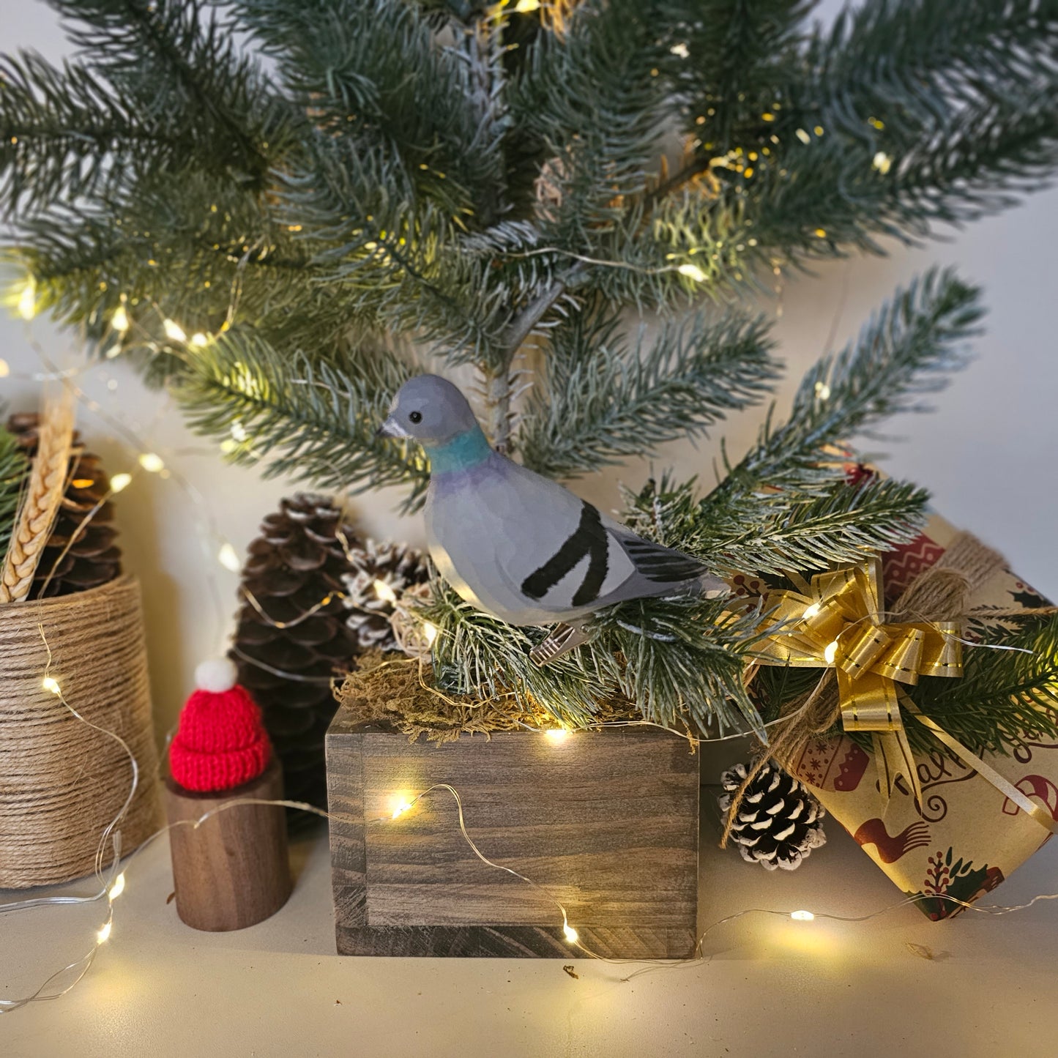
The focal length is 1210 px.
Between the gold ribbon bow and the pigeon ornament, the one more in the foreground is the pigeon ornament.
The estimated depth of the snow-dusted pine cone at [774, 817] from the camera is 0.426 meters.
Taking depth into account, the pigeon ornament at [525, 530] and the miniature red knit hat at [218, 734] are 0.144 meters apart.
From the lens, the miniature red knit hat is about 0.407 meters away.
